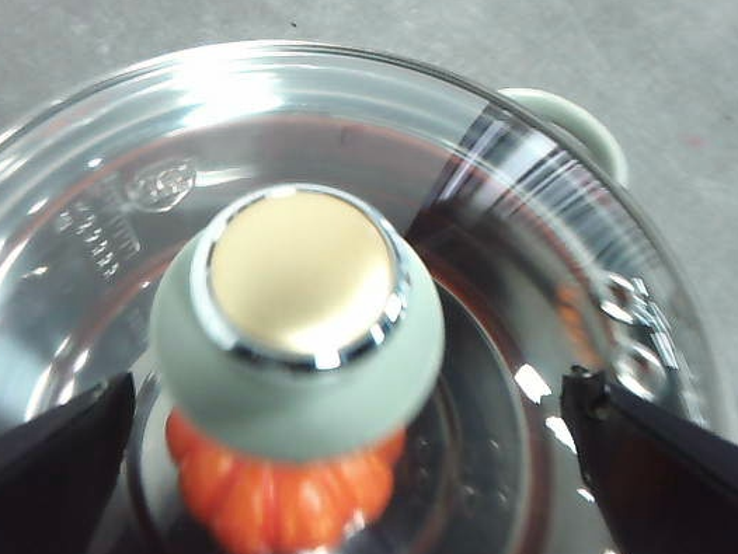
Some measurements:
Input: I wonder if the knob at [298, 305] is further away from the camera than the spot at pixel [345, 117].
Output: Nope
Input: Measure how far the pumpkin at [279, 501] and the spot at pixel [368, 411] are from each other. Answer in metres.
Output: 0.077 m
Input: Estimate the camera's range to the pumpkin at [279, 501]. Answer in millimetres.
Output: 207 mm
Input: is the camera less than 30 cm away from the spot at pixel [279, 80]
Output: Yep
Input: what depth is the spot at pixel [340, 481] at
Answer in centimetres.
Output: 21.5 cm
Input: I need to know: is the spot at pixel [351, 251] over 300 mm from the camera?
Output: Nope
